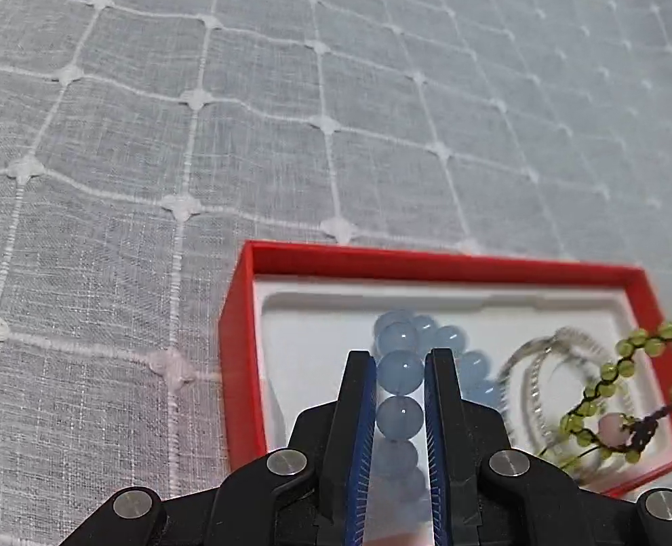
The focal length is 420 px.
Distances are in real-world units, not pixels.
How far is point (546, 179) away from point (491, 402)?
214 mm

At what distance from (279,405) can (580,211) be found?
0.264m

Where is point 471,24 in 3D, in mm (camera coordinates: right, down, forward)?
(126, -239, 421)

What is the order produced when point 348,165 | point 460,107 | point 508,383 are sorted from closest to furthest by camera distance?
point 508,383 → point 348,165 → point 460,107

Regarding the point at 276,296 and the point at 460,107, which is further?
the point at 460,107

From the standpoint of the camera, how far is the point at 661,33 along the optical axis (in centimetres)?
51.2

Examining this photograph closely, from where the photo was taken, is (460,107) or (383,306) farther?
(460,107)

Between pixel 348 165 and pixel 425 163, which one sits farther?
pixel 425 163

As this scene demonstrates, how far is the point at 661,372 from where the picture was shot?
0.610 ft

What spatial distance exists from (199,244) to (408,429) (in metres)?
0.120

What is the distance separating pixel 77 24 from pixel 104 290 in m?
0.177

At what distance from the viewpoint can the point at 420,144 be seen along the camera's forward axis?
285 mm

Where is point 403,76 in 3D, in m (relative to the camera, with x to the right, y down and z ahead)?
(0.044, -0.135, 0.320)

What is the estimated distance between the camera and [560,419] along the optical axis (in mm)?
169

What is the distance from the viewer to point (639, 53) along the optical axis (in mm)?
515

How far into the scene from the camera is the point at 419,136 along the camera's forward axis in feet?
0.950

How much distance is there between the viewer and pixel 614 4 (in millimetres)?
528

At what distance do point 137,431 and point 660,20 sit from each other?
743 mm

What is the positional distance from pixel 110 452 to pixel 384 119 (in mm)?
230

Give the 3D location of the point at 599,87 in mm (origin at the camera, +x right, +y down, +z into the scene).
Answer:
(279, -197, 450)

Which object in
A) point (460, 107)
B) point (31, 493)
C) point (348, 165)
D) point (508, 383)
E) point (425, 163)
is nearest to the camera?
point (31, 493)

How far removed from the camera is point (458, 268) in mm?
169

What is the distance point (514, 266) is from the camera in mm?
175
